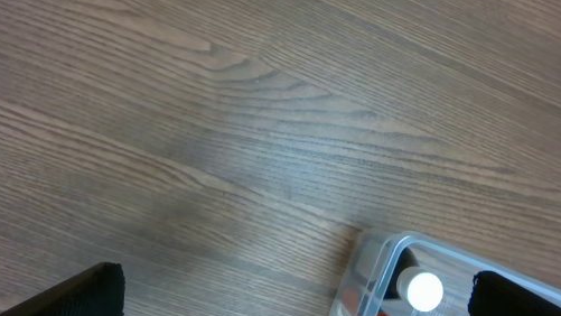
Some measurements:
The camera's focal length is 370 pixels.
In which lateral direction, left or right, does the white cap at pixel <420, 288> sit relative to the gripper? Use a full sentence.
Relative to the gripper, the white cap at pixel <420, 288> is on the right.
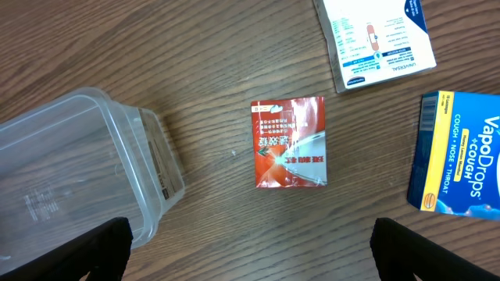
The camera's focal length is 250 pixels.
In which lateral direction, left or right, does the small red box at pixel <287, 119> sit relative to the gripper? Use a full sentence.
Relative to the gripper, the small red box at pixel <287, 119> is on the right.
